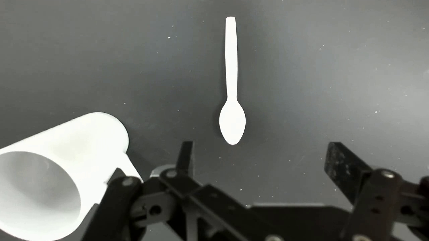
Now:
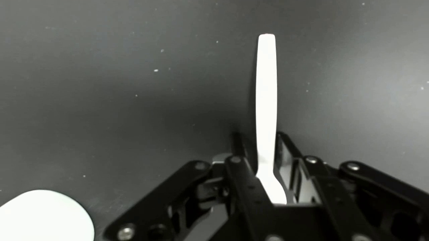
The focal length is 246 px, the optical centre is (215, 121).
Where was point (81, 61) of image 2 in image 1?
[127, 32]
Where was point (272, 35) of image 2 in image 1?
[233, 17]
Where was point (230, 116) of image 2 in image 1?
[211, 66]
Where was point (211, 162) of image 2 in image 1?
[200, 95]
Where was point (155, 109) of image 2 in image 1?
[167, 61]
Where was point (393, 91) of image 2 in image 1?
[304, 50]
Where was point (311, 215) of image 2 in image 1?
on the gripper
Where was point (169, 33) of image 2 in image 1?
[176, 16]
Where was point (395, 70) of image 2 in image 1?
[304, 38]
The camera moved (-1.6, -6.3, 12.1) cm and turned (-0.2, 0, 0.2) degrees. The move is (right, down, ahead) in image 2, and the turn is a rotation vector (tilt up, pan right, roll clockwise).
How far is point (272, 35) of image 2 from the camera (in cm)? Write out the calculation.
In image 1: (233, 17)
Lens distortion: small
Corrected for the turn = (233, 17) rotated by (0.2, 0, -0.2) degrees = (233, 16)
Shift in x = 233 − 272 = -39 px
Pixels from centre = 233 − 215 = 18 px
Depth = (focal length × move right − pixels from centre × move ahead) ÷ shift = (246 × (-1.6) − 18 × 12.1) ÷ (-39) = (-393.6 − 217.8) ÷ (-39) = -611.4 ÷ (-39) = 15.7 cm
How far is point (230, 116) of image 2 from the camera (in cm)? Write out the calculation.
In image 1: (211, 66)
Lens distortion: small
Corrected for the turn = (211, 66) rotated by (0.2, 0, -0.2) degrees = (211, 65)
Shift in y = 65 − 116 = -51 px
Pixels from centre = 65 − 121 = -56 px
Depth = (focal length × move down − pixels from centre × move ahead) ÷ shift = (246 × (-6.3) − (-56) × 12.1) ÷ (-51) = (-1549.8 − (-677.6)) ÷ (-51) = -872.2 ÷ (-51) = 17.1 cm
